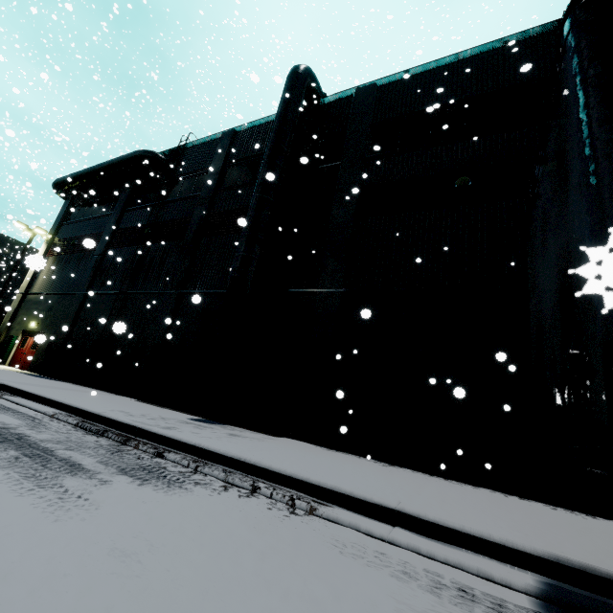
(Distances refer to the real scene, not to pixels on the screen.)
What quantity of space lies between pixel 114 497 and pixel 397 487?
4.09m

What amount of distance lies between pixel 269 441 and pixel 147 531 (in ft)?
17.8

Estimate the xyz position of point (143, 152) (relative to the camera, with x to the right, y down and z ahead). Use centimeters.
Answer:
(-1000, -941, 1877)

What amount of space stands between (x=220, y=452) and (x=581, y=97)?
18.7 ft

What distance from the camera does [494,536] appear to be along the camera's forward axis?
10.6 ft

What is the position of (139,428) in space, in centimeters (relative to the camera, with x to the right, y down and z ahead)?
(-328, 240, 601)

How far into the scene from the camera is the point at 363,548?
3.03m

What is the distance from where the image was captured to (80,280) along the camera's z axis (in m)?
19.1

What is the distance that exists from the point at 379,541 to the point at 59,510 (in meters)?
3.07

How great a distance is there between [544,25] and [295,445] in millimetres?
16079

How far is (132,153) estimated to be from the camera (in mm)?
19031

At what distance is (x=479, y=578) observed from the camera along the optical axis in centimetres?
286

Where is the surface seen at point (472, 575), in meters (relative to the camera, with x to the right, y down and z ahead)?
(1.58, 2.55, 2.91)

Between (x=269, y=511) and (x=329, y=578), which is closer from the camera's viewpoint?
(x=329, y=578)

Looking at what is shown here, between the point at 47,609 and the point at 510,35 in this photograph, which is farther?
the point at 510,35

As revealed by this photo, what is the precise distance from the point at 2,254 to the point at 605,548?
188 feet

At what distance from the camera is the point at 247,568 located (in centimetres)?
229

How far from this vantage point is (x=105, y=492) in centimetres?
316

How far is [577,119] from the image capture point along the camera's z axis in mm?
1809

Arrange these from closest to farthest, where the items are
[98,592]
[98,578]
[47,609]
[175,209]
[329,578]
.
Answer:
[47,609] < [98,592] < [98,578] < [329,578] < [175,209]

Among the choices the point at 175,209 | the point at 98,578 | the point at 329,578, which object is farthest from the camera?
the point at 175,209

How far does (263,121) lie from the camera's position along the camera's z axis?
1639 centimetres

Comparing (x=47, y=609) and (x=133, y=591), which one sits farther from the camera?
(x=133, y=591)
